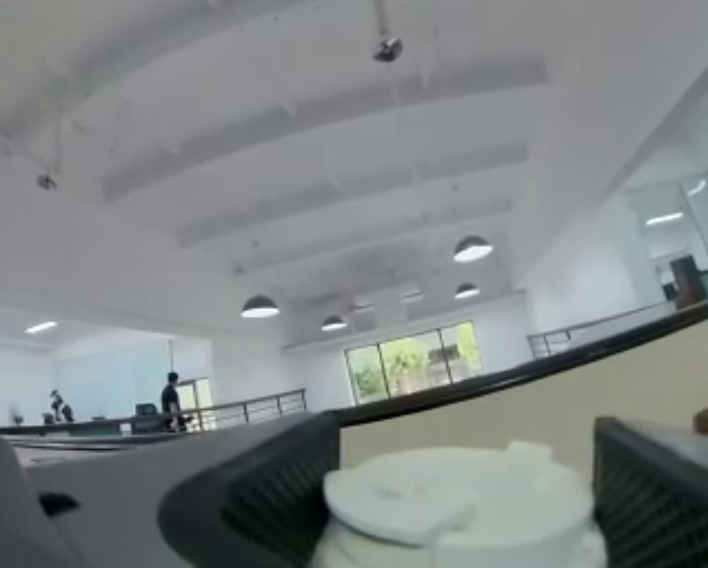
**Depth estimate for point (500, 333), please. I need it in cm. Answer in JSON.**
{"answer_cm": 536.9}

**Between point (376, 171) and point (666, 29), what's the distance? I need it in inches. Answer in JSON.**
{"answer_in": 134.4}

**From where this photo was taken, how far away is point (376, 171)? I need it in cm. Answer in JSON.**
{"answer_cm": 411.4}

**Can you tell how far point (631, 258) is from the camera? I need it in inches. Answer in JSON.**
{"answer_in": 102.1}

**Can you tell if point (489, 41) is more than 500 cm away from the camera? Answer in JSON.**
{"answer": false}

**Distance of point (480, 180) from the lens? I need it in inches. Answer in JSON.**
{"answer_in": 167.3}

